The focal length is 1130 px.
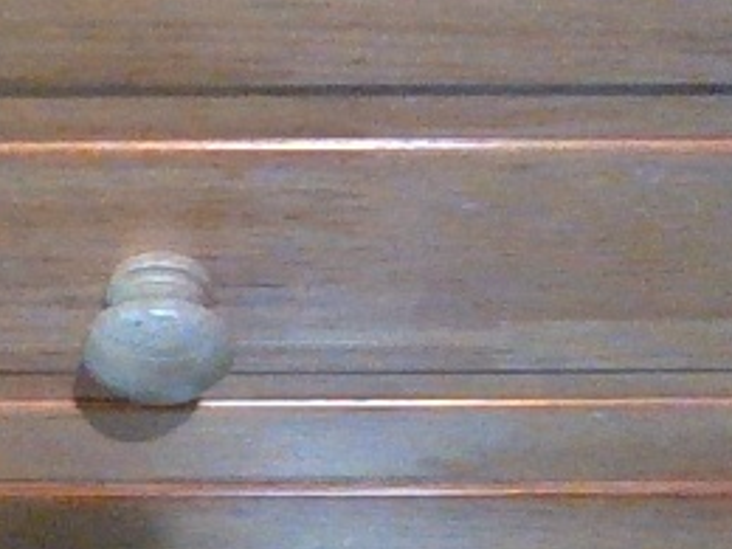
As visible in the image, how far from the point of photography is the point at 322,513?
0.24m

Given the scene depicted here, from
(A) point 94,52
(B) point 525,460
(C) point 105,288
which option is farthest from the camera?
(B) point 525,460

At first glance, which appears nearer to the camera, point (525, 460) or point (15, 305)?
point (15, 305)

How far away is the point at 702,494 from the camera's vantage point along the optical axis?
24.7 centimetres

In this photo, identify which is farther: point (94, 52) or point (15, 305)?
point (15, 305)

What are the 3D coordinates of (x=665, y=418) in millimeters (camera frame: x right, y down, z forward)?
(56, 27, 223)

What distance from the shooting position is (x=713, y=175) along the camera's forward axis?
0.17 metres

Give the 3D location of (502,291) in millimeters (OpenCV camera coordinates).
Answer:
(22, 3, 190)

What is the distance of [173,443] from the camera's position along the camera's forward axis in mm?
218

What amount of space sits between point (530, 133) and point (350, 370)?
0.06m

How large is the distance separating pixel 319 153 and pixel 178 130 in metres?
0.02

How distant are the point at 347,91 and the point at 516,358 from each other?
7.0cm

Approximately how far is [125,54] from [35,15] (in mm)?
13

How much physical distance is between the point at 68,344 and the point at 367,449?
0.214ft

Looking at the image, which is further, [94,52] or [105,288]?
[105,288]

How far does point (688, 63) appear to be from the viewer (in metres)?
0.16

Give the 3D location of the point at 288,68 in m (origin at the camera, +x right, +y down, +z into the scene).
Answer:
(-0.011, -0.028, 0.151)

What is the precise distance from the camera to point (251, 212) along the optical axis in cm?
17.1

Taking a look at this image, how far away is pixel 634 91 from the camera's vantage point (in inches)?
6.30

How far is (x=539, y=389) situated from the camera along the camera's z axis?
0.21 m

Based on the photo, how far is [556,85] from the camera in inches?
6.22

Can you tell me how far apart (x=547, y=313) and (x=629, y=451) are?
0.05 m

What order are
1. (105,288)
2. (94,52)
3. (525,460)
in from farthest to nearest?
(525,460)
(105,288)
(94,52)
